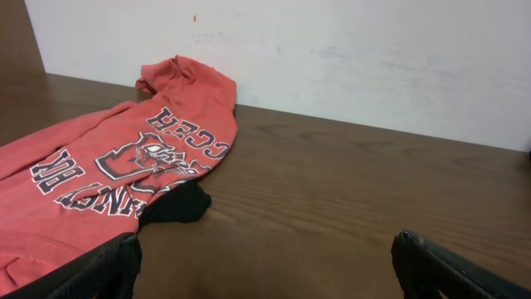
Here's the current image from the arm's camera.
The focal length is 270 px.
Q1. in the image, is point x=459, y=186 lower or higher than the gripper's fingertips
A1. higher

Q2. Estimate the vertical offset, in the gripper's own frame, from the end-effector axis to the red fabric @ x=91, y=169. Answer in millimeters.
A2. 86 mm down

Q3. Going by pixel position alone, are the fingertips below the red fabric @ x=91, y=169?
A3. yes

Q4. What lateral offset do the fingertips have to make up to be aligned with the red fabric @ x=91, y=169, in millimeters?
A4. 206 mm to the left

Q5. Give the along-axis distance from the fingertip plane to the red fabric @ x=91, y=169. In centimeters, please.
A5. around 20.0 cm

